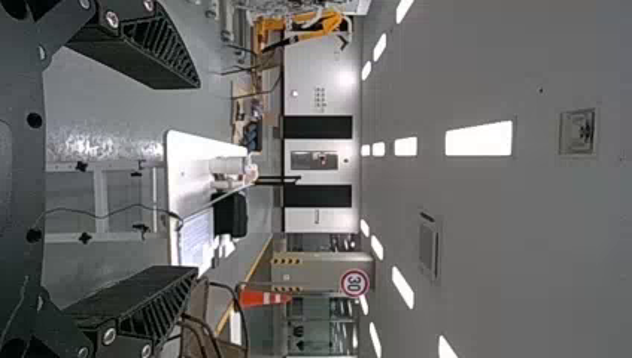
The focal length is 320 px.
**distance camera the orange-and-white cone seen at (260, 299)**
Looking through the camera, the orange-and-white cone seen at (260, 299) is about 4.73 meters away.

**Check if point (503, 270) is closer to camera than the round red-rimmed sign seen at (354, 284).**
yes

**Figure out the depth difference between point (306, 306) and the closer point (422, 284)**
The depth gap between point (422, 284) and the farther point (306, 306) is 5.16 meters.

